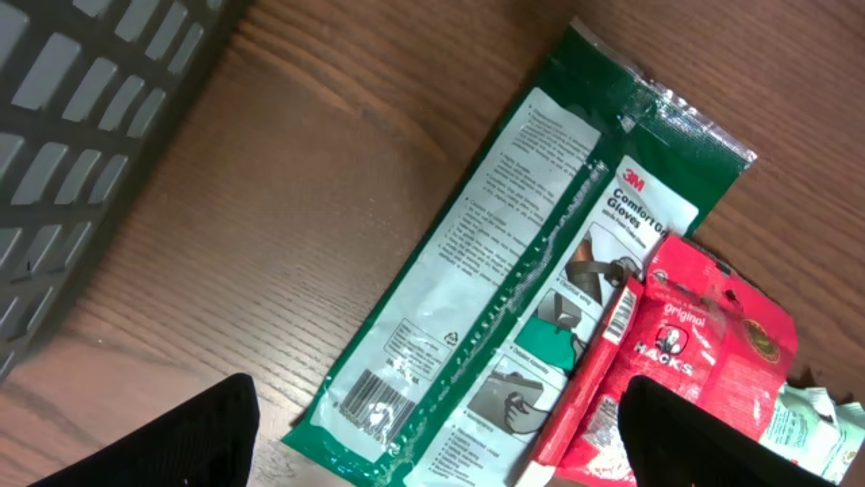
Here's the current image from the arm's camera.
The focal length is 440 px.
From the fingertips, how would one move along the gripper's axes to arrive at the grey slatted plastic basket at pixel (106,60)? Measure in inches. 4.8 left / 2.5 up / 4.0 forward
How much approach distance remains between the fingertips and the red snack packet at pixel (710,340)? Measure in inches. 5.0
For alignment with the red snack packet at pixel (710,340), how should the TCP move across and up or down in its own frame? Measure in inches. 6.2 right / 3.4 down
